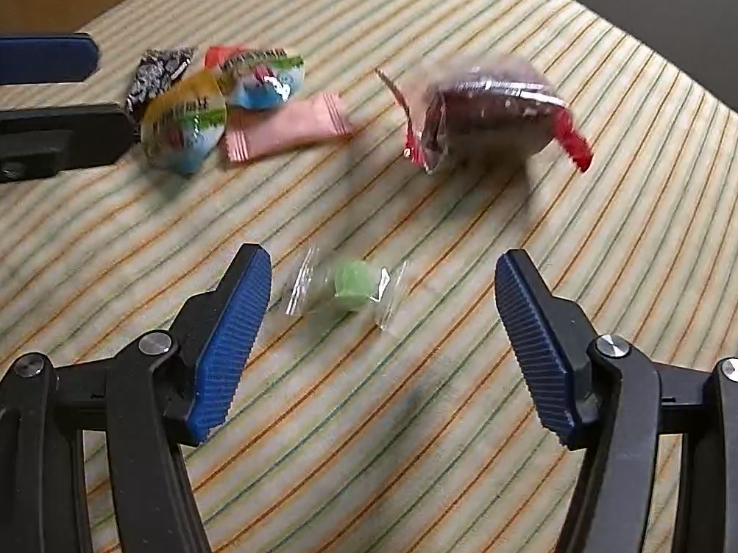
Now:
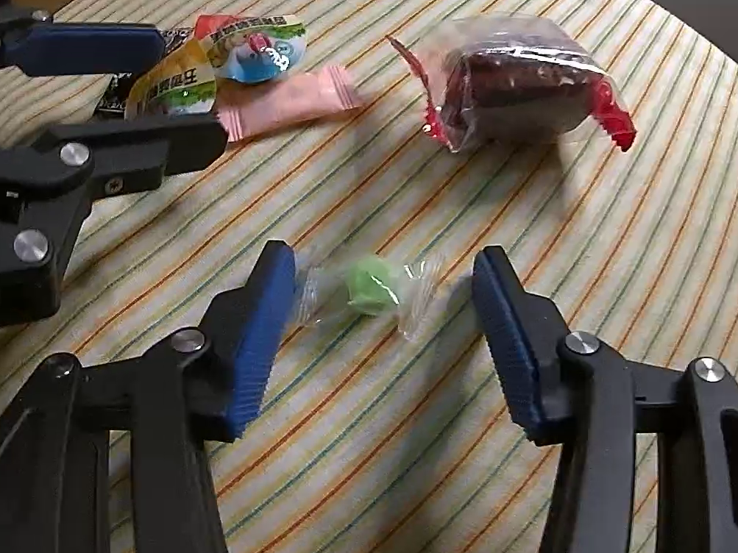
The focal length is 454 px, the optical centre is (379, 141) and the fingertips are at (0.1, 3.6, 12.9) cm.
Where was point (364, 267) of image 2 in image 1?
[351, 268]
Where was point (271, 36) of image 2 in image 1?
[273, 67]
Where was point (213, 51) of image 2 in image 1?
[221, 80]
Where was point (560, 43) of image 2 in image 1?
[527, 78]
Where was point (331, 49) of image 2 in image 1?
[326, 80]
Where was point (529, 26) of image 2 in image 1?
[501, 62]
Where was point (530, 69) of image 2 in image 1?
[498, 101]
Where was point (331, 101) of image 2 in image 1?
[325, 127]
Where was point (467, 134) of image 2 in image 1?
[442, 157]
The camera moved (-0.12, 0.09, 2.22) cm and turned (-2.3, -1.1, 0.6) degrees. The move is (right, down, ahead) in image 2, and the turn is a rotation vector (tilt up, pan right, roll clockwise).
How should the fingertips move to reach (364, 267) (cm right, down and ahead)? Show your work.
In image 1: (351, 268)
Lens distortion: small
With the camera's turn undone = (351, 268) rotated by (2.3, 1.1, -0.6) degrees = (361, 249)
Disparity in y = 249 - 267 = -18 px
Pixels from centre = 249 - 141 = 108 px
Depth = (focal length * move down - pixels from centre * move ahead) / disparity = (454 * 0.09 - 108 * 2.22) / (-18) = (40.86 - 239.76) / (-18) = -198.9 / (-18) = 11.1 cm
Right of the camera = (x - centre x) * depth / focal length = (364 - 379) * 11.1 / 454 = -0.4 cm
Down from the camera = (y - centre y) * depth / focal length = (267 - 141) * 11.1 / 454 = 3.1 cm
Offset = (right, down, depth) - fingertips = (-0.4, 3.1, 11.1) - (0.1, 3.6, 12.9) = (-0.5, -0.5, -1.8) cm
Between the fingers? yes
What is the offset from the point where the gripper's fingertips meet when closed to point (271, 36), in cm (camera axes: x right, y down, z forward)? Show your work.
In image 1: (273, 67)
Lens distortion: too large to triangulate
Depth ≈ 15.5 cm
Right of the camera ≈ -3.8 cm
Down from the camera ≈ -3.7 cm
Offset = (right, down, depth) - fingertips = (-3.8, -3.7, 15.5) - (0.1, 3.6, 12.9) = (-3.9, -7.3, 2.6) cm
Between the fingers? no
